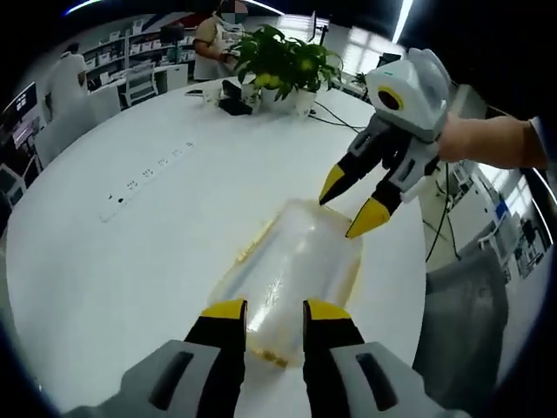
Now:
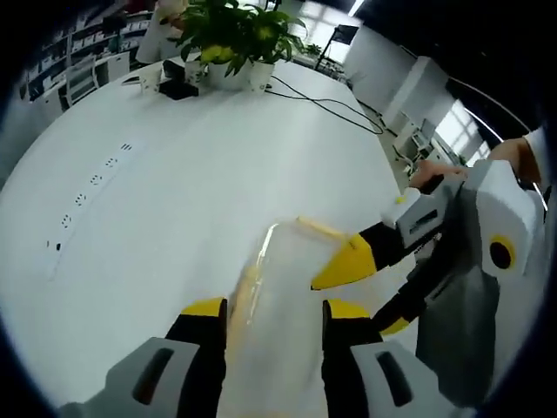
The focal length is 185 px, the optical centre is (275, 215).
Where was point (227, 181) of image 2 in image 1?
[267, 180]
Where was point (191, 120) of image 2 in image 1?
[244, 133]
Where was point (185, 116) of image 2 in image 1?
[240, 129]
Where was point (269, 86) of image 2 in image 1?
[313, 112]
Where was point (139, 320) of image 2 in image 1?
[174, 259]
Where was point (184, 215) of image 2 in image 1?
[230, 197]
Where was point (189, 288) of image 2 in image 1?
[221, 245]
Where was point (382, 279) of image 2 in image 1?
[386, 280]
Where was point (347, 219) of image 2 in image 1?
hidden
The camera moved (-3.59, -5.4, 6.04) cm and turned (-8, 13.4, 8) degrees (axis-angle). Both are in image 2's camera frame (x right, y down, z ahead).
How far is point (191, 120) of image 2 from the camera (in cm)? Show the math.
In image 1: (244, 133)
Lens distortion: too large to triangulate
Depth by eye: about 31.7 cm
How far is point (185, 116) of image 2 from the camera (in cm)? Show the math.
In image 1: (240, 129)
Lens distortion: too large to triangulate
Depth by eye: about 32.2 cm
